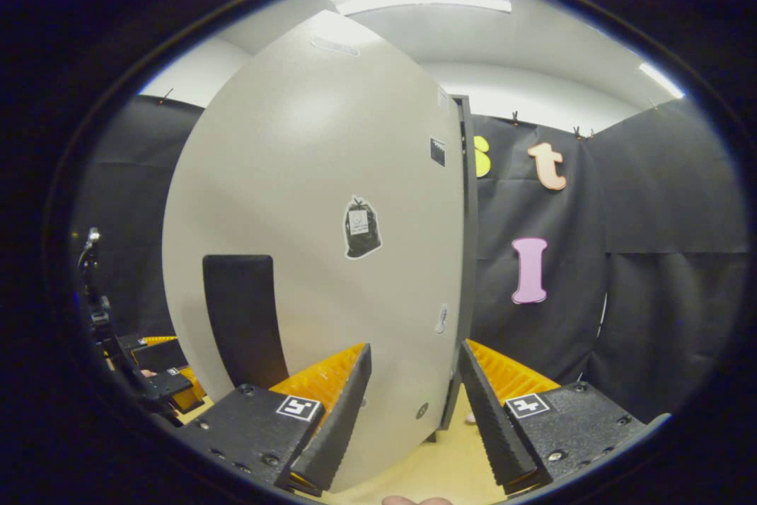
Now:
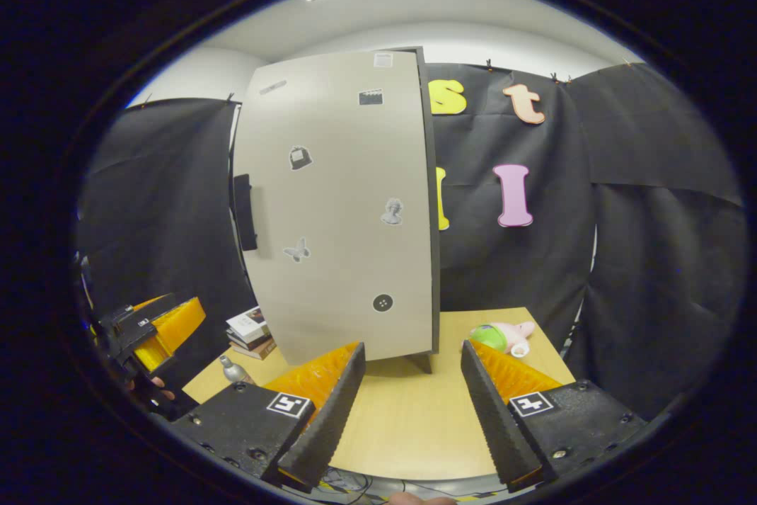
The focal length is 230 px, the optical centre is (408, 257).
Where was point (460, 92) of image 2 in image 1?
[485, 151]
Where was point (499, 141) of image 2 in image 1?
[520, 210]
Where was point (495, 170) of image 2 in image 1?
[514, 244]
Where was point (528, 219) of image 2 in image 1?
[541, 296]
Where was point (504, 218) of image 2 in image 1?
[518, 295]
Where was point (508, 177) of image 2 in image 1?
[526, 252]
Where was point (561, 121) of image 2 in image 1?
[581, 186]
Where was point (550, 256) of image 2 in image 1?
[560, 329]
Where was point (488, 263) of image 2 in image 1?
[497, 339]
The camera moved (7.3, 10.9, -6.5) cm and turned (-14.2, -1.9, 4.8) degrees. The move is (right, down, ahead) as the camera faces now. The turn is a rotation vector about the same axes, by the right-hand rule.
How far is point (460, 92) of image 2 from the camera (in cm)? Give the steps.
Same point in image 1: (485, 151)
Lens distortion: too large to triangulate
Depth: about 79.8 cm
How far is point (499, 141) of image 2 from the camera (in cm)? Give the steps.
Same point in image 1: (520, 210)
Lens distortion: too large to triangulate
Depth: about 84.6 cm
